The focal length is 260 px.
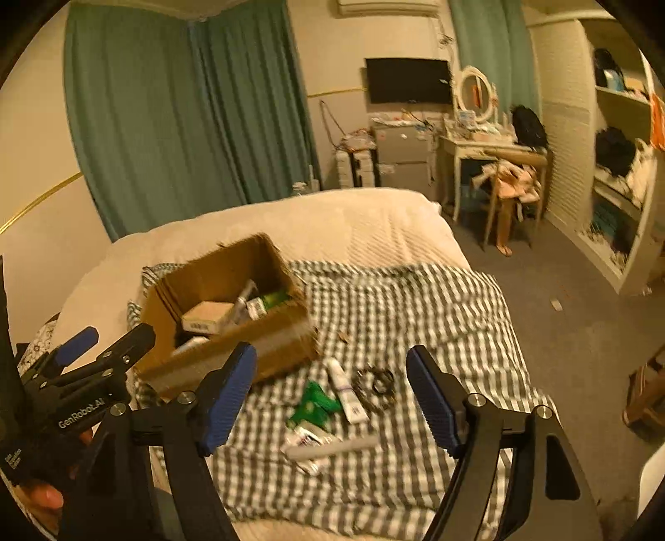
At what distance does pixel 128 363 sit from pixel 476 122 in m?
2.705

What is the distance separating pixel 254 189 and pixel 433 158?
76.77 inches

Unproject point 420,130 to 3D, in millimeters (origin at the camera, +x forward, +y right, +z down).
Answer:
(1749, 723, -1202)

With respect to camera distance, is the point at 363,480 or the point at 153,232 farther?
the point at 153,232

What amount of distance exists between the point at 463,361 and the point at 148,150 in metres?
2.108

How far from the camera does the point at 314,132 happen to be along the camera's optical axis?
2223 mm

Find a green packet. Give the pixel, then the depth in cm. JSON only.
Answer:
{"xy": [314, 405], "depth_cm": 35.3}

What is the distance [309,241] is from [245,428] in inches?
19.14

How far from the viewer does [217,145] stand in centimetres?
226.8

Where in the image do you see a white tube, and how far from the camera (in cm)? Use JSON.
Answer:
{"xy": [347, 391], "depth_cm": 38.4}

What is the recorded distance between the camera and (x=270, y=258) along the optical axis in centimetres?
53.8

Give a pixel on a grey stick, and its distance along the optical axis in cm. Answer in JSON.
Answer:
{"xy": [333, 450], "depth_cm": 31.6}

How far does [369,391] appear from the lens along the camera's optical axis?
0.394 m

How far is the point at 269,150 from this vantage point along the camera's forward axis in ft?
7.984

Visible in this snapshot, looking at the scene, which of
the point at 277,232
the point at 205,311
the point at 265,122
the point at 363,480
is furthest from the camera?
the point at 265,122

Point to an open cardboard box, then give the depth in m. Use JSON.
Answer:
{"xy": [266, 341], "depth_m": 0.356}

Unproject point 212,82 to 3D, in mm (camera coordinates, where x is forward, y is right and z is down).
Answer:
(1901, -1268, -2078)

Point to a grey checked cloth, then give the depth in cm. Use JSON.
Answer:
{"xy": [395, 308], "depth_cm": 51.2}

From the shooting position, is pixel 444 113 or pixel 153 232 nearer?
pixel 153 232

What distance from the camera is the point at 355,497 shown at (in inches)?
9.76

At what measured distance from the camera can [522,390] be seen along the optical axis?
0.293 meters

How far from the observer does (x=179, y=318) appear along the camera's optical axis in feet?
1.673
